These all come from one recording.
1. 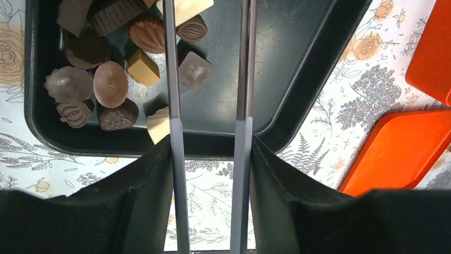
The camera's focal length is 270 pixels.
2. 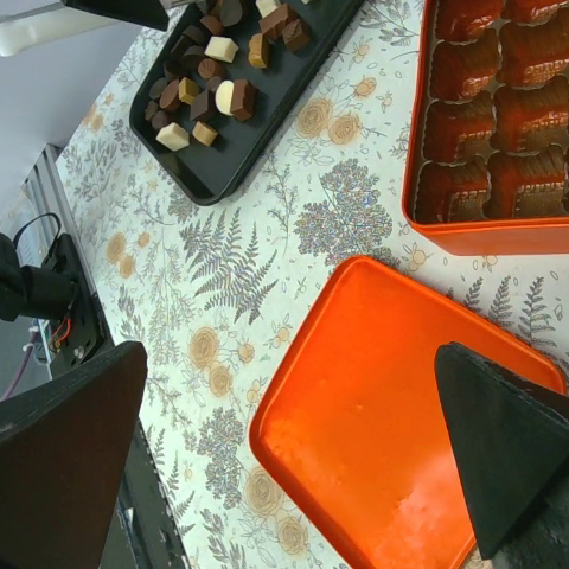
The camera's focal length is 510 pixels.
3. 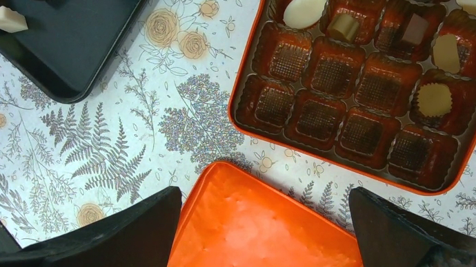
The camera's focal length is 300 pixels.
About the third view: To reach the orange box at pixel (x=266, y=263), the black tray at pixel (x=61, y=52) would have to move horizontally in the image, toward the right.
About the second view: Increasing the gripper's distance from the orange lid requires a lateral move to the left.
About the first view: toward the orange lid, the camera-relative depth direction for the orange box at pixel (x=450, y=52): farther
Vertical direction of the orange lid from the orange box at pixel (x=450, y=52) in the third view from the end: down
